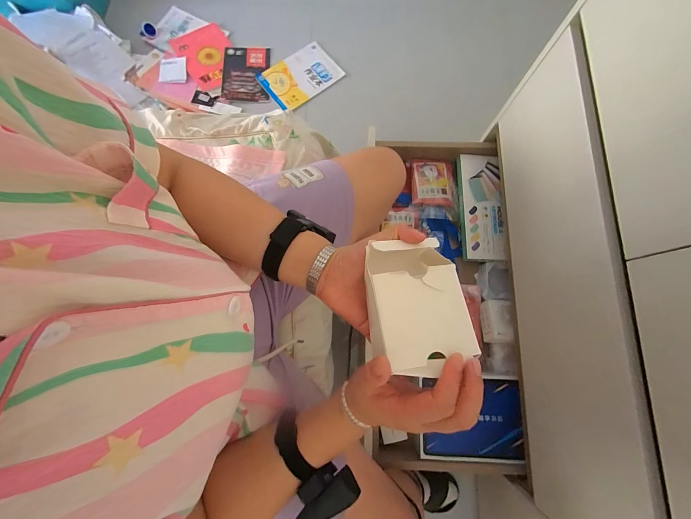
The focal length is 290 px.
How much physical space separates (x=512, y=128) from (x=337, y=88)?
69.1cm

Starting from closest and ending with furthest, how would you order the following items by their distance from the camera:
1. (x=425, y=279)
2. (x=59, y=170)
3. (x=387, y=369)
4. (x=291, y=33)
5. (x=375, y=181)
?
(x=59, y=170) → (x=387, y=369) → (x=425, y=279) → (x=375, y=181) → (x=291, y=33)

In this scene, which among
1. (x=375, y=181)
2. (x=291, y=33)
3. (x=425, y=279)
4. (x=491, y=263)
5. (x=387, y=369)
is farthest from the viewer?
(x=291, y=33)

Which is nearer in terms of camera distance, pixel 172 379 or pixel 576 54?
pixel 172 379

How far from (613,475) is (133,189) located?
32.92 inches

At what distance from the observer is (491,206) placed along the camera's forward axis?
0.841m

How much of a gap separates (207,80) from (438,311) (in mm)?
1269

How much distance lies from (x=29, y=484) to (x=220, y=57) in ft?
4.543

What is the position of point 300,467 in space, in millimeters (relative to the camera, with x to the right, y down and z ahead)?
(-48, 223, 314)

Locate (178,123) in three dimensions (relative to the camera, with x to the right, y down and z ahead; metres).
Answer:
(-0.329, -0.269, 0.577)

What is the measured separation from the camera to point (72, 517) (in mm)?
130

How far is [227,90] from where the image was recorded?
1.114m

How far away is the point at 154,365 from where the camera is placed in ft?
0.601

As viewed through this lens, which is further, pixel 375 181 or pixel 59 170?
pixel 375 181

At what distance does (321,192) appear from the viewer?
49.3 cm

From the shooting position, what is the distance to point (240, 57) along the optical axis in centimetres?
114.5

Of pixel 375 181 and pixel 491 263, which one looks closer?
pixel 375 181

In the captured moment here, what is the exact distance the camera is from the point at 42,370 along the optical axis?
0.488ft

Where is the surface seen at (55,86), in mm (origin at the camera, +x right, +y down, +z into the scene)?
(-188, -112, 190)

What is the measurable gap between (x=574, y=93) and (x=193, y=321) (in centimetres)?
84.3

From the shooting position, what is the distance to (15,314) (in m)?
0.137

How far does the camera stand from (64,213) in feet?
0.578

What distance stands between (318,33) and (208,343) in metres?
1.525
